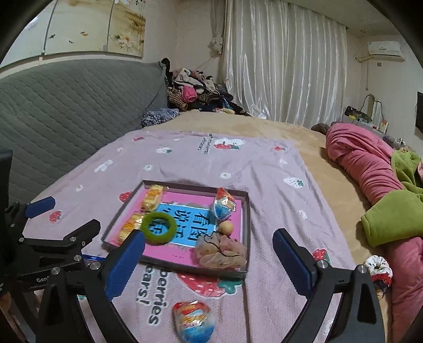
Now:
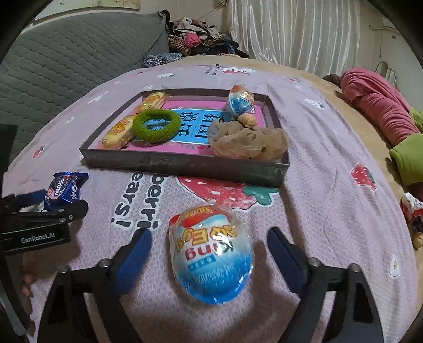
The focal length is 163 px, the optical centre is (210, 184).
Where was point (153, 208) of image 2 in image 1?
[162, 293]
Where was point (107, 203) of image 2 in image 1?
[131, 287]
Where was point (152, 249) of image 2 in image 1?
[164, 318]
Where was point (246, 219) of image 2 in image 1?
[217, 304]
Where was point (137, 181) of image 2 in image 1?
[149, 273]
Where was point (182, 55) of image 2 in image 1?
[180, 111]
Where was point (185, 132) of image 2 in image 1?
[181, 234]
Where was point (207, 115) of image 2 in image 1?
[197, 214]
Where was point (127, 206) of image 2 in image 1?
[145, 291]
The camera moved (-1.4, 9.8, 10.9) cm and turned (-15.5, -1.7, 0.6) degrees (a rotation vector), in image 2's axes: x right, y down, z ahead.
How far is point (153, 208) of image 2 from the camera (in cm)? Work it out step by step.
Match in image 1: (162, 293)
Lens distortion: too large to triangulate
Depth ≈ 16.1 cm
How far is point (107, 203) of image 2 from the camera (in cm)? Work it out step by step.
Match in image 1: (131, 287)
Lens distortion: too large to triangulate
Depth ≈ 16.4 cm
